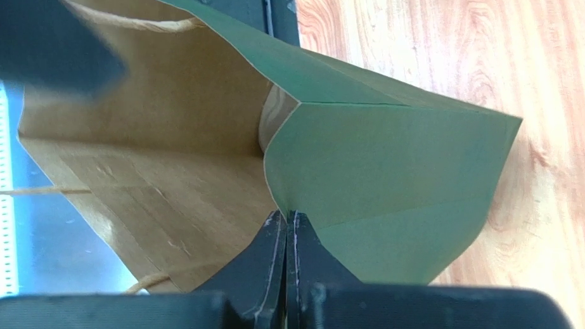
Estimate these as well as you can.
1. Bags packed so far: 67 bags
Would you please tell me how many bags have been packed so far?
67 bags
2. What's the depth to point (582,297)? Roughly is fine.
Around 13 in.
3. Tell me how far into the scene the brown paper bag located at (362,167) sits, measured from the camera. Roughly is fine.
Roughly 6 in.
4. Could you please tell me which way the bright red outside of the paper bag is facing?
The bag's outside is green, not red.
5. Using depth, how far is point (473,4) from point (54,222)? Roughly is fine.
roughly 24 in
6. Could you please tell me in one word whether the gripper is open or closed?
Closed
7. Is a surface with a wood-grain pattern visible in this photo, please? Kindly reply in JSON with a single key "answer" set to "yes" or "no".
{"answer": "yes"}
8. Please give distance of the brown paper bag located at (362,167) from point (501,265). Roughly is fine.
Looks like 11 in.
